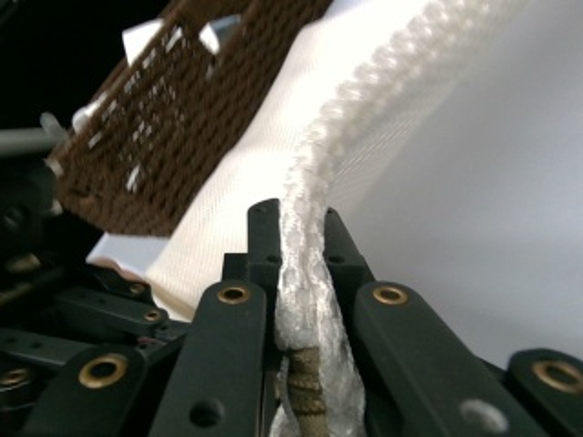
true distance the cover seen at <306, 301> to the point at <30, 355>: 8.4 centimeters
nearer of the point at <414, 219> and the point at <212, 226>: The point at <414, 219>
real distance the point at <414, 219> to the point at <301, 42>: 26.0 centimeters
